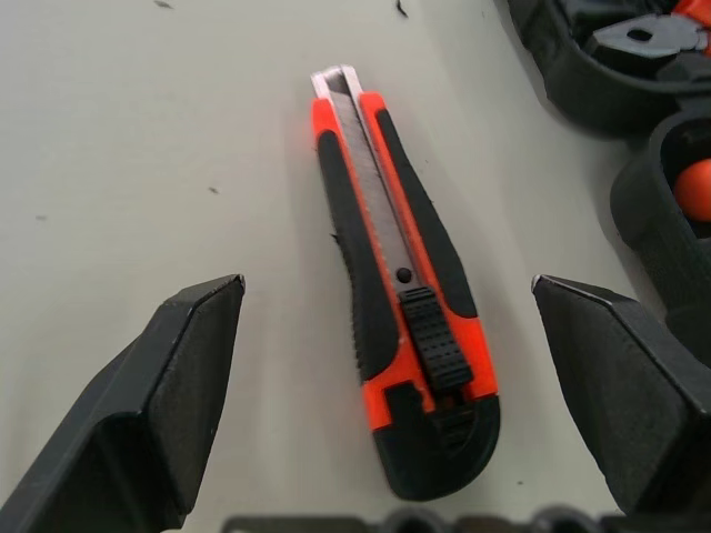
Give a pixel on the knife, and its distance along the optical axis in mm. [401, 334], 124 millimeters
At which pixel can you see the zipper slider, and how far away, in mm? There isn't a zipper slider in this view.
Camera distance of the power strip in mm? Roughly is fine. I'd need a view that shows the power strip, and this one doesn't.
